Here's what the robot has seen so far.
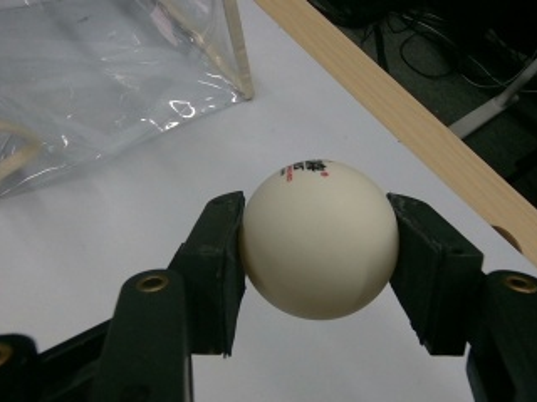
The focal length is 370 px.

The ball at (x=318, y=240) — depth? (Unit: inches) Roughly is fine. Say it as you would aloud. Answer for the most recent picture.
three inches
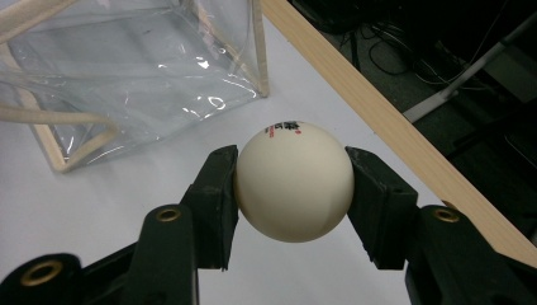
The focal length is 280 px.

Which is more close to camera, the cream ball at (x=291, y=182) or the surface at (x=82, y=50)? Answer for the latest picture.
the cream ball at (x=291, y=182)
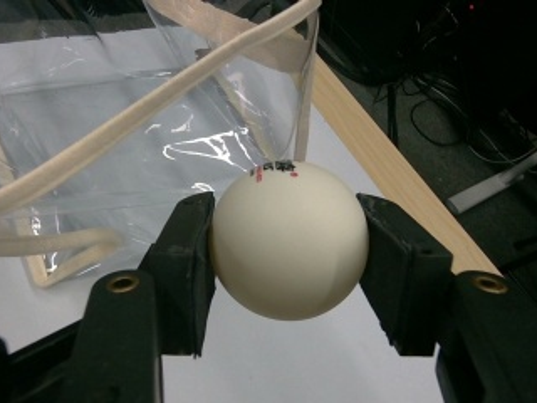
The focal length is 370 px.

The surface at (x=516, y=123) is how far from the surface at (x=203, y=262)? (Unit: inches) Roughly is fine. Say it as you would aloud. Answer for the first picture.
sixty-eight inches
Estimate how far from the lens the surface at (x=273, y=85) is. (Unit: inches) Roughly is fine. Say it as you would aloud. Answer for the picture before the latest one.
fifteen inches
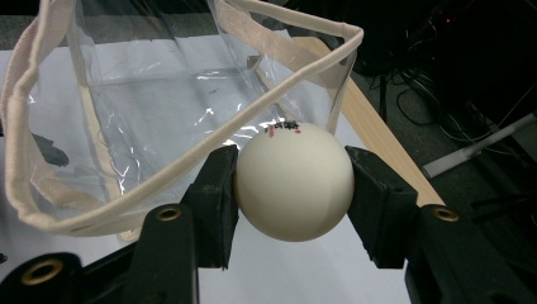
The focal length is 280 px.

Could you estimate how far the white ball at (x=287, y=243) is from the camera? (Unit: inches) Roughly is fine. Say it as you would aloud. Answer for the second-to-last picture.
three inches
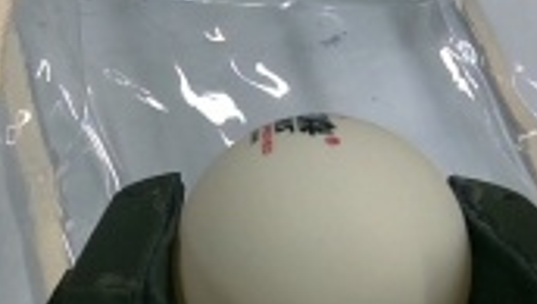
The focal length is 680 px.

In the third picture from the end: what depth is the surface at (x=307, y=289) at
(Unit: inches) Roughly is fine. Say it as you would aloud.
three inches
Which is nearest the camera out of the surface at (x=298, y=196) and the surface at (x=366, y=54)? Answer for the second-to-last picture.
the surface at (x=298, y=196)
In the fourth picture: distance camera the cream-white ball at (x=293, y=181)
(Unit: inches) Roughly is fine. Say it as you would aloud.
three inches
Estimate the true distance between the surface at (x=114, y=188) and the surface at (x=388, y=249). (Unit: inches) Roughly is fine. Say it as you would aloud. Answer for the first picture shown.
ten inches
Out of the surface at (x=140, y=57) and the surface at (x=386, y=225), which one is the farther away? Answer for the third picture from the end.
the surface at (x=140, y=57)
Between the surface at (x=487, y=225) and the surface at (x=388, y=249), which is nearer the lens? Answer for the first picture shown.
the surface at (x=388, y=249)
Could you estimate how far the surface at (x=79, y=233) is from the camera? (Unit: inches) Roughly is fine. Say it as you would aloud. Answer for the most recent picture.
eleven inches
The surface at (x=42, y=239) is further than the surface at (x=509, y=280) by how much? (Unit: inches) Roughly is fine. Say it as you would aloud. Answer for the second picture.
seven inches
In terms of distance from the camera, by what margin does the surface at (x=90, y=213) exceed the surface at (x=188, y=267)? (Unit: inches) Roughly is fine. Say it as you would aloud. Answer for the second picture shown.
eight inches
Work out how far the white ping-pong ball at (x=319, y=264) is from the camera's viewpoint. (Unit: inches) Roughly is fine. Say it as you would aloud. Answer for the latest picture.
three inches
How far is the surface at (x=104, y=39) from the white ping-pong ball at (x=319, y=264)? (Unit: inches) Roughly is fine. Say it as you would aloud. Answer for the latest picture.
ten inches
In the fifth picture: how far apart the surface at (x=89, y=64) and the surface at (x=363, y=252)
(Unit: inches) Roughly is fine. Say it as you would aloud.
ten inches
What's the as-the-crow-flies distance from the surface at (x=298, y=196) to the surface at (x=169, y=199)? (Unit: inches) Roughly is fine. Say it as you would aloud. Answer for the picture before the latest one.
ten inches
